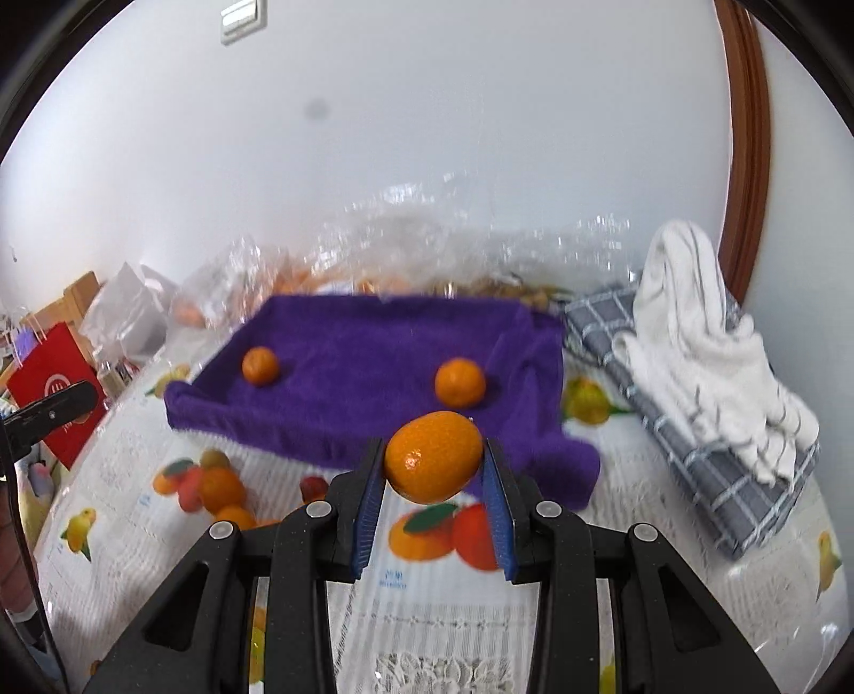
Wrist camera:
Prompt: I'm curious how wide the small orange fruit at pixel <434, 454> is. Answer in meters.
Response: From the image, the width of the small orange fruit at pixel <434, 454> is estimated at 0.035 meters.

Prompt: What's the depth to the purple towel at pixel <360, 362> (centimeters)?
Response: The purple towel at pixel <360, 362> has a depth from the camera of 34.0 centimeters.

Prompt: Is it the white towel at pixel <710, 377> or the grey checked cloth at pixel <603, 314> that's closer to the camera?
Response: Looking at the white towel at pixel <710, 377> and the grey checked cloth at pixel <603, 314>, the camera sits closer to the white towel.

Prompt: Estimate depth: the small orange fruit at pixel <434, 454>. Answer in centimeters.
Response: The camera is separated from the small orange fruit at pixel <434, 454> by 10.2 centimeters.

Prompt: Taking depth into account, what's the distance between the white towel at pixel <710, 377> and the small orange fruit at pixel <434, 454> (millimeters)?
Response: The vector from the white towel at pixel <710, 377> to the small orange fruit at pixel <434, 454> has a length of 251 millimeters.

